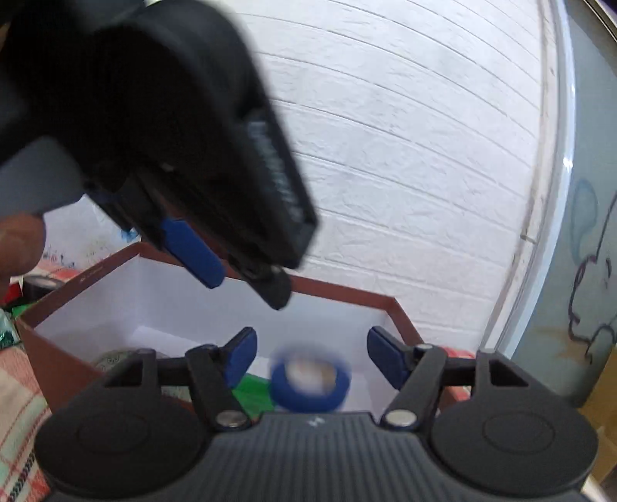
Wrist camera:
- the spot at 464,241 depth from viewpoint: 450 millimeters
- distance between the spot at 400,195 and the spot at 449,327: 264 millimeters
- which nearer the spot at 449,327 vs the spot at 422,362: The spot at 422,362
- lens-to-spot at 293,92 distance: 358 millimeters
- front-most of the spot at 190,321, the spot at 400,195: The spot at 190,321
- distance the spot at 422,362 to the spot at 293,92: 399 millimeters
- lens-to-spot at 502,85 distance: 380 millimeters
